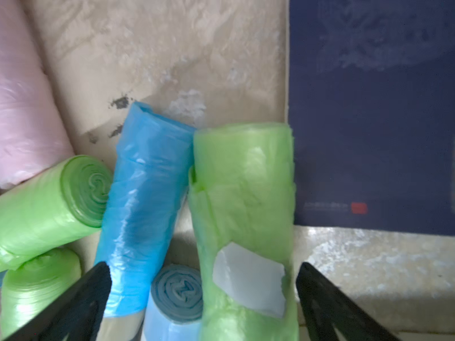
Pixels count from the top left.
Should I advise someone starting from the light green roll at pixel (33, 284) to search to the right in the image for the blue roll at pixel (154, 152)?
yes

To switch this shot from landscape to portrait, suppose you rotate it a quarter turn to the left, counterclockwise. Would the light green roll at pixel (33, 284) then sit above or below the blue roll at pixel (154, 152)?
below

